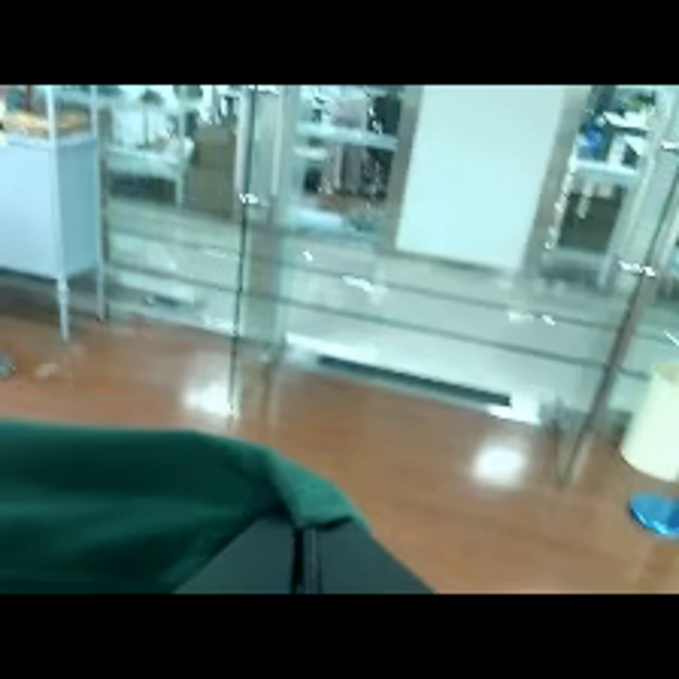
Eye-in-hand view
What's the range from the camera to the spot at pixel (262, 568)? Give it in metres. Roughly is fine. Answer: ~0.14 m.
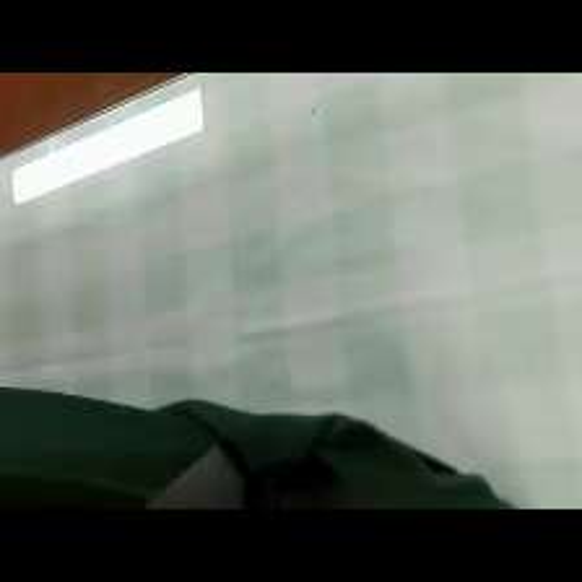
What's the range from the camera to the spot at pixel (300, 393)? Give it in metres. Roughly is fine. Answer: ~0.38 m.
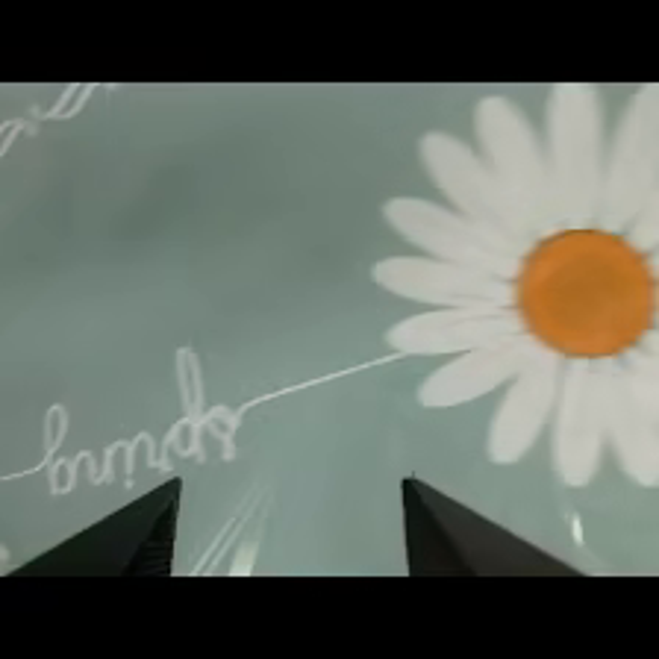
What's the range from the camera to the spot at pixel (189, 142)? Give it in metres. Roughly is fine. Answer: ~0.23 m.
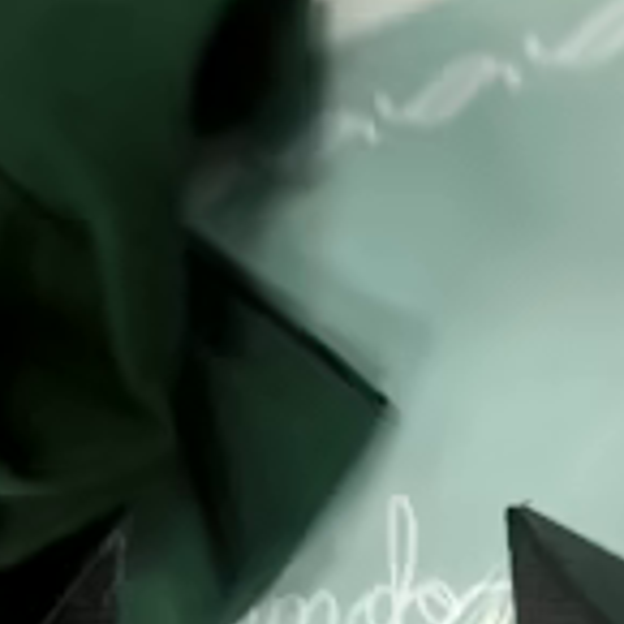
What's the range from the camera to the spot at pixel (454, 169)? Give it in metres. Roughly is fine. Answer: ~0.22 m.
